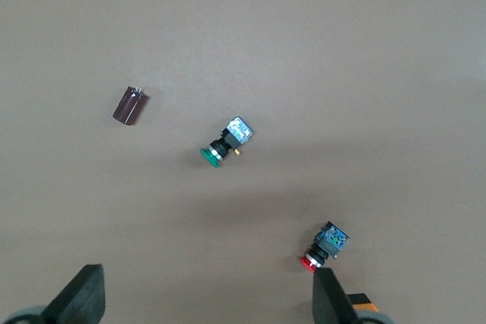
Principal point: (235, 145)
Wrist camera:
I need the 3D location of the capacitor in the camera's coordinate frame (x right, y up, z forward). What is it in millimeters?
Answer: (-150, 60, 514)
